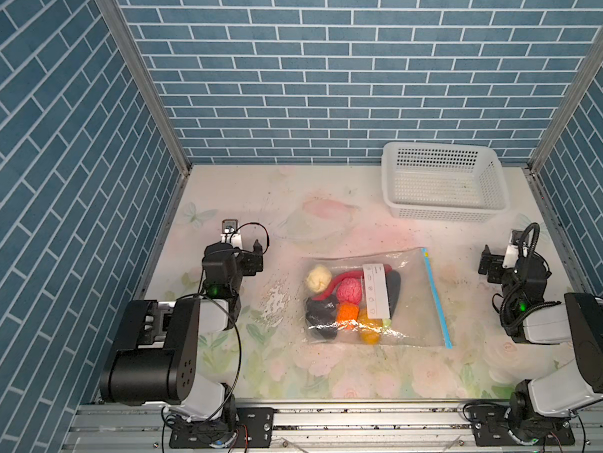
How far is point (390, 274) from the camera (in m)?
0.959
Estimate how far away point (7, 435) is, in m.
0.613
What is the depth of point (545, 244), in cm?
105.7
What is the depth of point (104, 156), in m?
0.860
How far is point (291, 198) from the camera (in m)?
1.153
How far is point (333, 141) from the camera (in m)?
1.195
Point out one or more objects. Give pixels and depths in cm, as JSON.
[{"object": "dark purple eggplant toy", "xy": [393, 283], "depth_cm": 93.8}, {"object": "red chili pepper toy", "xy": [332, 288], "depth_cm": 89.3}, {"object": "yellow potato toy", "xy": [370, 328], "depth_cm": 82.5}, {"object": "orange crinkled food toy", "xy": [347, 311], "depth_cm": 86.2}, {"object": "black avocado toy", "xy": [321, 316], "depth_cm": 83.0}, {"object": "white plastic mesh basket", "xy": [433, 181], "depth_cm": 118.9}]
